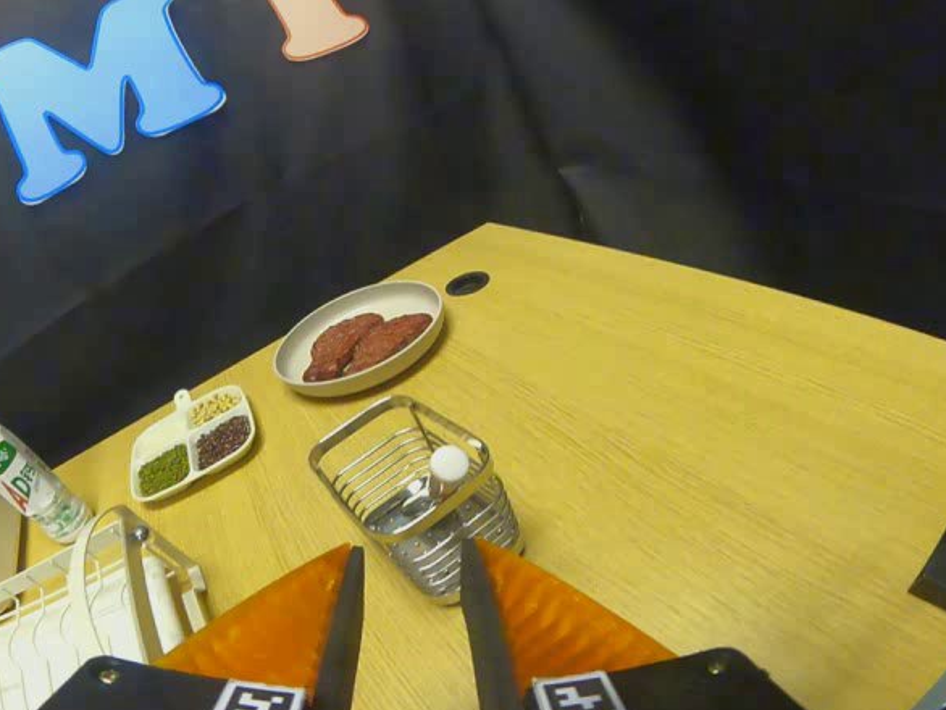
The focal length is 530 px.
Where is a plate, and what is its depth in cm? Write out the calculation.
Position in the image: (391, 299)
Endpoints: (281, 379), (441, 299)
Span in the image = √((441 − 281)² + (379 − 299)²) = 179 px
True span ≈ 20.6 cm
Distance = focal length × true span / span in the image = 530 × 20.6 / 179 = 61.0 cm
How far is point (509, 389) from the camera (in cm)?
43.4
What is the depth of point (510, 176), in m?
0.95
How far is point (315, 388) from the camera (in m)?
0.50
